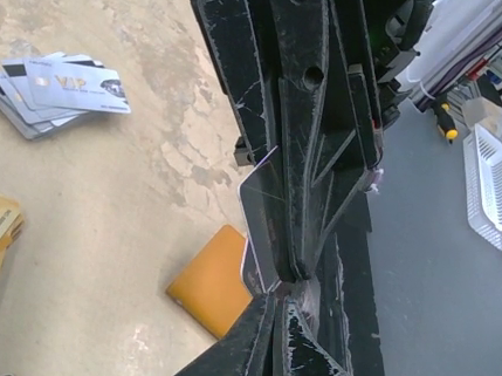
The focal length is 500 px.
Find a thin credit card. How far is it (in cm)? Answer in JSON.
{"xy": [69, 86], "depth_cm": 44.5}
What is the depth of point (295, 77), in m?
0.204
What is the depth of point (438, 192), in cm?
80.9
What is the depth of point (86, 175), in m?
0.437
